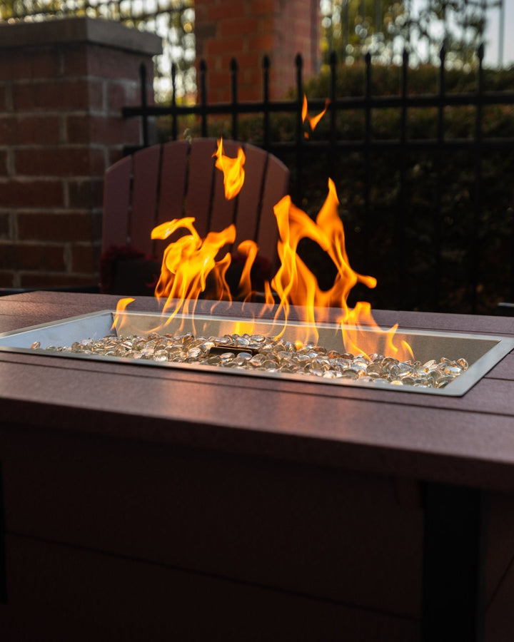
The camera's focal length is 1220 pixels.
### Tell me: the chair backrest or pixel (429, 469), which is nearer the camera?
pixel (429, 469)

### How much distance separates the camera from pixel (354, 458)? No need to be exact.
~185 cm

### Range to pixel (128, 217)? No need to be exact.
~359 cm

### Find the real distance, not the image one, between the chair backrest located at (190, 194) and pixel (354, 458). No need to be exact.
~181 cm

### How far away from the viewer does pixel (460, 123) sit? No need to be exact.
~400 cm

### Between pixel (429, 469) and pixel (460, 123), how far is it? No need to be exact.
~238 cm

